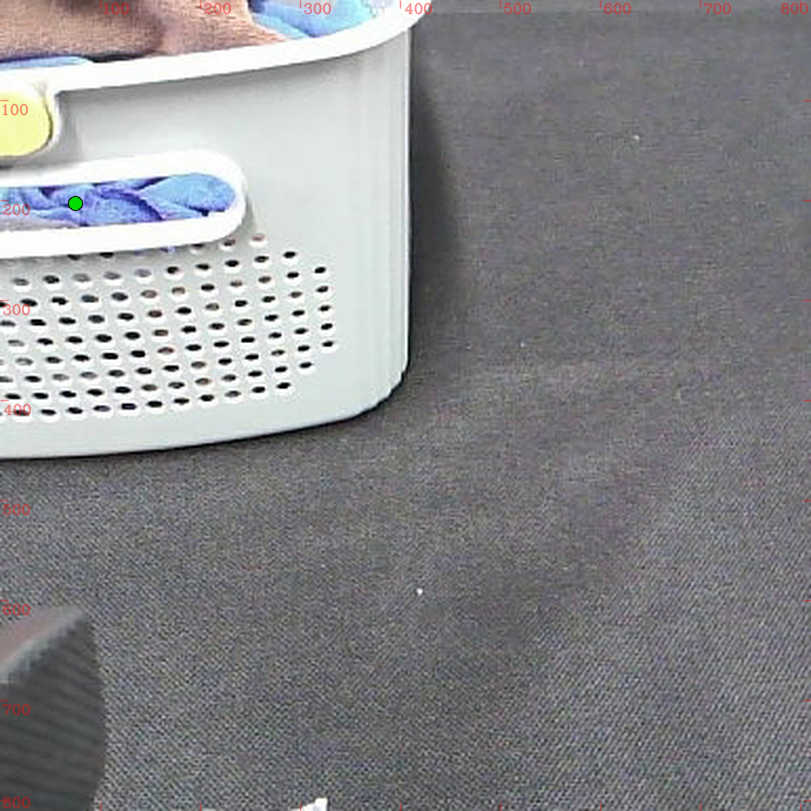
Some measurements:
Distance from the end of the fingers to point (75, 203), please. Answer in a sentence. It's 0.356 m.
